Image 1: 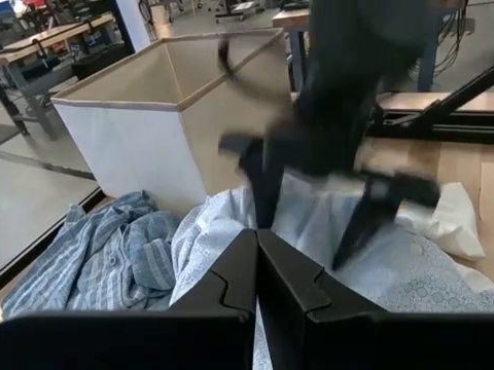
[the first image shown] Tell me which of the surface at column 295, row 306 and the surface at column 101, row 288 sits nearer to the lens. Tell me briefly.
Looks like the surface at column 295, row 306.
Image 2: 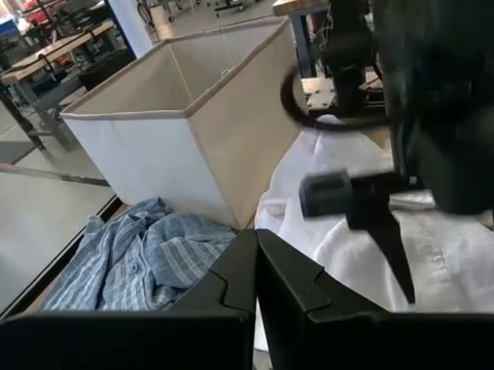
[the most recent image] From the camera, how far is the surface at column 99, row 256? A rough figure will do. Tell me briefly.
468 millimeters, roughly.
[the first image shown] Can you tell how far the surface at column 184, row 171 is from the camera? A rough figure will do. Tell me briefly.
That's 443 millimeters.
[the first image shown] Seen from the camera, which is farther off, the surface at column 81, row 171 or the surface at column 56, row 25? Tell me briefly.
The surface at column 56, row 25, it's more distant.
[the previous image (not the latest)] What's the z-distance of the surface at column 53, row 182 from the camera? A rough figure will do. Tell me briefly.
2469 millimeters from the camera.
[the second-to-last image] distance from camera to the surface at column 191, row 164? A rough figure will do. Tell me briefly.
424 millimeters, roughly.
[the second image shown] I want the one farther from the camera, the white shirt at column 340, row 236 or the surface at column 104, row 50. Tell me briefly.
The surface at column 104, row 50 is deeper.
